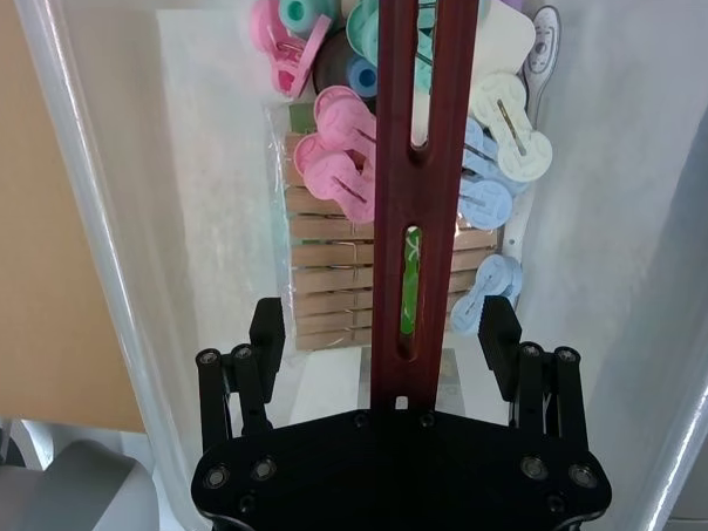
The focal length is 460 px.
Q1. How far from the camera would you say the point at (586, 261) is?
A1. ~269 millimetres

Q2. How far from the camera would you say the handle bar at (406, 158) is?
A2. ~116 millimetres

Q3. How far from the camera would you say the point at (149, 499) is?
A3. ~545 millimetres

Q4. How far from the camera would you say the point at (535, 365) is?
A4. ~146 millimetres

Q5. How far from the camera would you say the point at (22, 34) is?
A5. ~297 millimetres

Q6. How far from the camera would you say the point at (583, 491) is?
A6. ~106 millimetres

